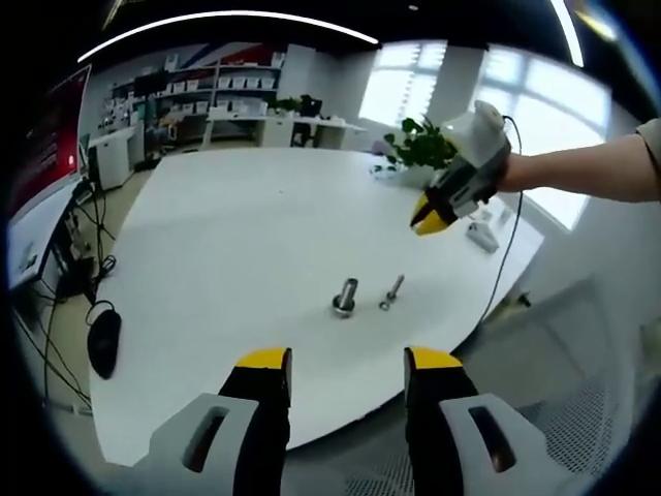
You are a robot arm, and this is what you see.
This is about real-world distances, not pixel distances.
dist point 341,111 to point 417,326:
523 cm
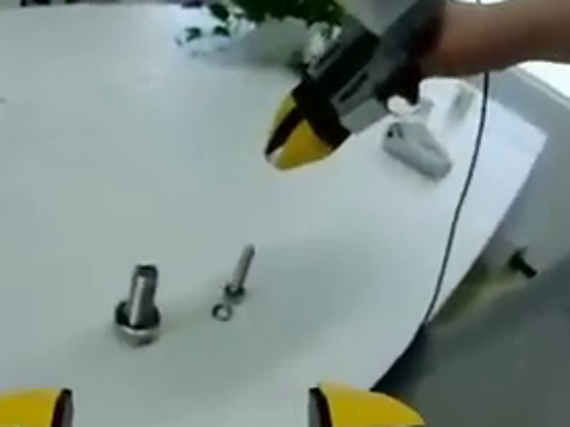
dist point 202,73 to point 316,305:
58 cm
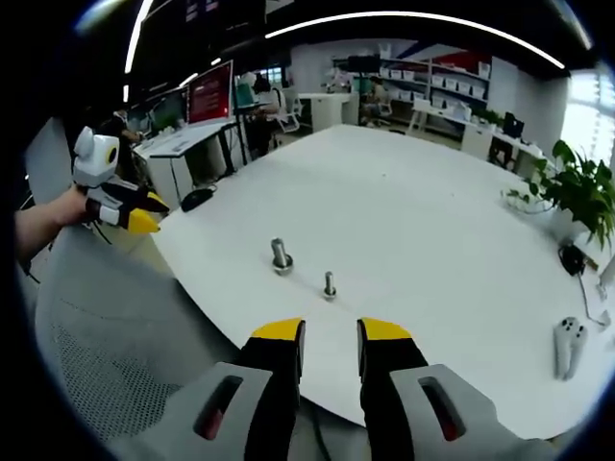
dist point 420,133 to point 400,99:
151 cm
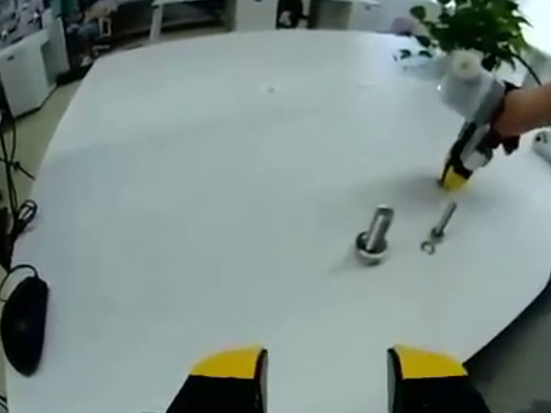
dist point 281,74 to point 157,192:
45 cm
